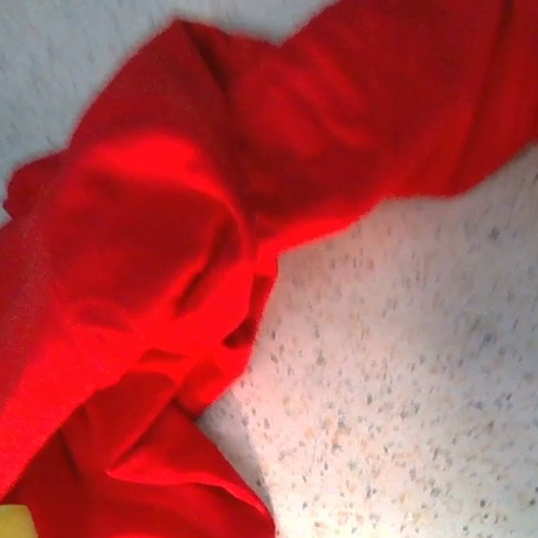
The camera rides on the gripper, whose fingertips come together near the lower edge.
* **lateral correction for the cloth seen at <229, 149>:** left
